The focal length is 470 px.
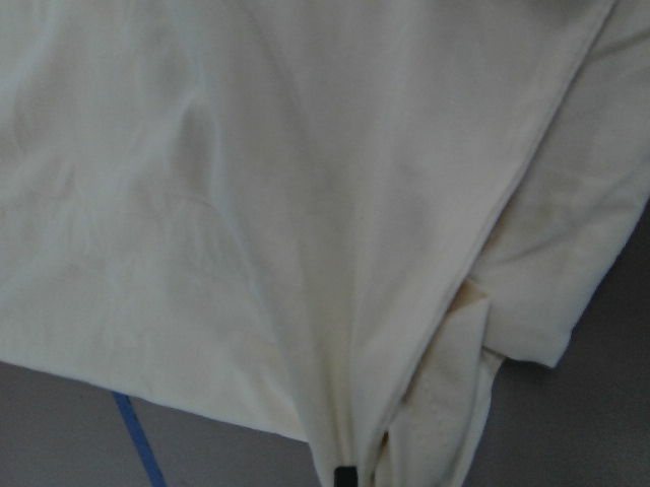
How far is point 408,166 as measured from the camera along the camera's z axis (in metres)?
0.17

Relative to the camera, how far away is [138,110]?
201 mm

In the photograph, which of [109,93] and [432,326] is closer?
[432,326]

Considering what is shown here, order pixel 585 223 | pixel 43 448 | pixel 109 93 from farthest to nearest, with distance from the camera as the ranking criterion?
pixel 43 448
pixel 109 93
pixel 585 223

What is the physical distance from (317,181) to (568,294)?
0.317 feet

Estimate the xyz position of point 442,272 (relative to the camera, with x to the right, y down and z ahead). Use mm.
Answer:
(40, 10, 160)

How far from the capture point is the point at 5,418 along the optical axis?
0.915 ft

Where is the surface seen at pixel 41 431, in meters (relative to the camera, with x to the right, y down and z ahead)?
(-0.165, 0.110, 0.271)

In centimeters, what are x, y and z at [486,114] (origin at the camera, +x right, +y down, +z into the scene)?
(5.4, -4.3, 15.7)

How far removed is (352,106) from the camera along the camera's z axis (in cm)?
17.0

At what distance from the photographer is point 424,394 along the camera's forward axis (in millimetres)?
158

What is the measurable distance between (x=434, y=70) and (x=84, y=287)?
0.630 ft

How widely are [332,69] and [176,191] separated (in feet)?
0.28

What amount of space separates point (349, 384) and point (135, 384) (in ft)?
0.43

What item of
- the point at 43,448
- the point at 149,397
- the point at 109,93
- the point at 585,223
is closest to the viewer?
the point at 585,223

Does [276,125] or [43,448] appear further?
[43,448]

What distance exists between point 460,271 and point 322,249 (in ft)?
0.16

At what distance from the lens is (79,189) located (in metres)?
0.22

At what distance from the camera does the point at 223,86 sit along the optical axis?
183 millimetres

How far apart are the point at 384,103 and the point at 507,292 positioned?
0.08 m

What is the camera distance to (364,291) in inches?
6.55

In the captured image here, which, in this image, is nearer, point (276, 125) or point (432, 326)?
point (432, 326)

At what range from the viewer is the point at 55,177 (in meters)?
0.23
